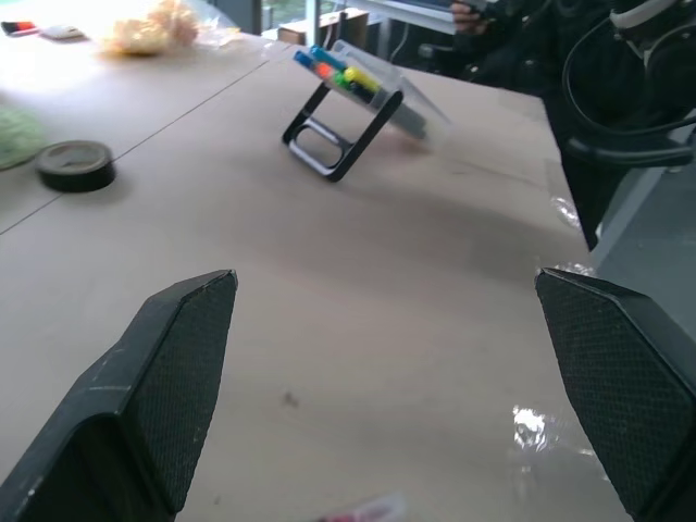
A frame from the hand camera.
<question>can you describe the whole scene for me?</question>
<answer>two black gripper fingers with textured pads frame a mostly bare, light-coloured table. further back there's a tilted holder with colourful markers on a black stand, a roll of black tape to the left and some pale bunched-up items near the far edge. a person's hand and dark clothing show at the top right, along with some cables.</answer>
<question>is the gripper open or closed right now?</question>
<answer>the gripper is open.</answer>
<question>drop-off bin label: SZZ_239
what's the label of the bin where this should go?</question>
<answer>it should go in the bin labelled SZZ_239.</answer>
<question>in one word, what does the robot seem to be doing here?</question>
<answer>reaching</answer>
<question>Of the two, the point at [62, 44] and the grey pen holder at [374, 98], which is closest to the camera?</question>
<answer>grey pen holder at [374, 98]</answer>
